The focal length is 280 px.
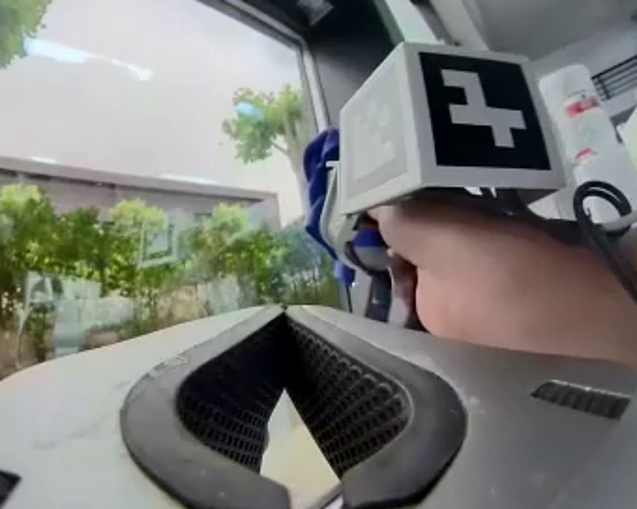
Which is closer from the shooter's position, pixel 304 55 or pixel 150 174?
pixel 150 174

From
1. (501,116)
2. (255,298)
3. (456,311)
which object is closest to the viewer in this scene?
(501,116)

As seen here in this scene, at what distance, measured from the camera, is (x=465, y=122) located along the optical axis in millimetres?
86

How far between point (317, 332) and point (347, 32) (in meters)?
0.365

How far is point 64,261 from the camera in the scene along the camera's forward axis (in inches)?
5.91

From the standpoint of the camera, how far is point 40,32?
0.113m

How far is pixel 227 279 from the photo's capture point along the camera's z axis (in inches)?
9.73

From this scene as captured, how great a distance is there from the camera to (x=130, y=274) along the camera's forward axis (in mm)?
185

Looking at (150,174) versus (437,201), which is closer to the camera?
(437,201)

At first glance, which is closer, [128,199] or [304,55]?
[128,199]

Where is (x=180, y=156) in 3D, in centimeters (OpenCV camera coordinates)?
(-11.9, -8.1, 21.5)

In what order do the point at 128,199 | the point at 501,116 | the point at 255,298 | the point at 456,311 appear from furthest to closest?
the point at 255,298, the point at 128,199, the point at 456,311, the point at 501,116

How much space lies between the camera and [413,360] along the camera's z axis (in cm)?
8.1

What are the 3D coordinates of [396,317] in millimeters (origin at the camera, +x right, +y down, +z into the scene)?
(41, 34, 157)

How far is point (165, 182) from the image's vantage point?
8.08 inches

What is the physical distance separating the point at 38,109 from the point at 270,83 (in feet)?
0.841

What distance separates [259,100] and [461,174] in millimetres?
276

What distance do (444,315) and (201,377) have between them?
9.7 centimetres

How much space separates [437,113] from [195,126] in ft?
0.725

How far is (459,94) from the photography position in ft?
0.285

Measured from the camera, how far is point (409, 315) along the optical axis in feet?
0.501

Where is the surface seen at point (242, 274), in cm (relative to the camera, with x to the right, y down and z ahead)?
(-6.8, 2.0, 25.8)

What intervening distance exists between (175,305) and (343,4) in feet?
1.350
